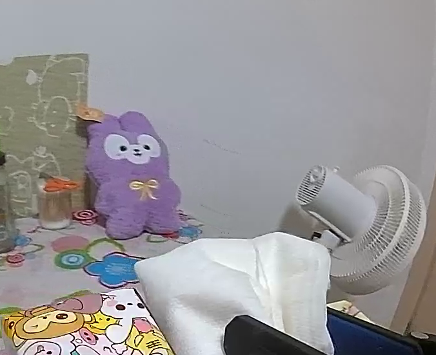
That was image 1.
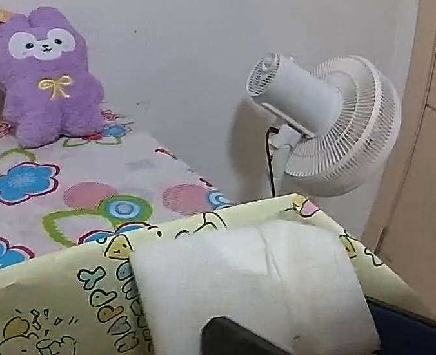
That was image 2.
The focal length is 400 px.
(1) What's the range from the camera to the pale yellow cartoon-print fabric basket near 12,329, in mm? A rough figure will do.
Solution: 135 mm
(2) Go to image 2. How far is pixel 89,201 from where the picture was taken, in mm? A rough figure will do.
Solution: 361 mm
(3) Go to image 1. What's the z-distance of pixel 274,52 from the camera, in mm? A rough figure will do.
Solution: 810 mm
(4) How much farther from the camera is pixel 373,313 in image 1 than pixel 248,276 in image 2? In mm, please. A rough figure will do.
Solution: 1101 mm
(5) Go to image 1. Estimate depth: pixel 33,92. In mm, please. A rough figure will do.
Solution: 602 mm
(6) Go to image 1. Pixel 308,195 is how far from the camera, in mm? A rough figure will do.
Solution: 783 mm
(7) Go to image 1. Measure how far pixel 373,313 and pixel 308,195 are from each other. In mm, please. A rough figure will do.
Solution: 710 mm
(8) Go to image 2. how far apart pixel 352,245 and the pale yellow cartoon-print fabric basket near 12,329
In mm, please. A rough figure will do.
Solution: 156 mm
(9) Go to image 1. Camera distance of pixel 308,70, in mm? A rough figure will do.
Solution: 862 mm
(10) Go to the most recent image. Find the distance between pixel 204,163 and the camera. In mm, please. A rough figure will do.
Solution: 844 mm
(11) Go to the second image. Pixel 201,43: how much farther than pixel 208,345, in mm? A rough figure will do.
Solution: 612 mm
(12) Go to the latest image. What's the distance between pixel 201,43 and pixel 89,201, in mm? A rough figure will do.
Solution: 464 mm
